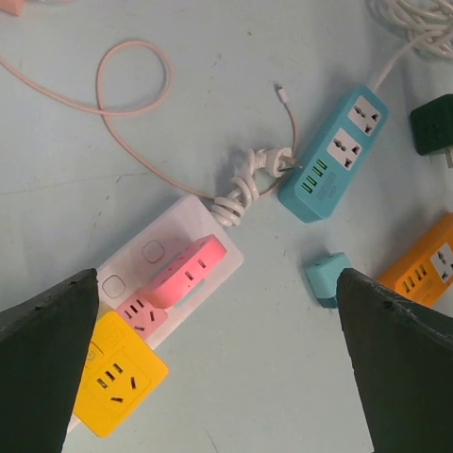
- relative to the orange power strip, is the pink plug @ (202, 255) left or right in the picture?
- Left.
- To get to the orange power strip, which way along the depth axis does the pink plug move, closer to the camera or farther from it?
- Farther.
